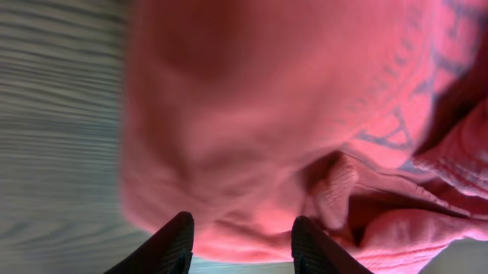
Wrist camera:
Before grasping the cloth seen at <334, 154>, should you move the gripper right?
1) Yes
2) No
1) Yes
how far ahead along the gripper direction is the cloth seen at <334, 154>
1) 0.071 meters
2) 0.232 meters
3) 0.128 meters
1) 0.071 meters
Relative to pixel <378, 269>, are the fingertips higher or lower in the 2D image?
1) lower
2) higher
2) higher
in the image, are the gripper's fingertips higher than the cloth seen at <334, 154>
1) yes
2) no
2) no
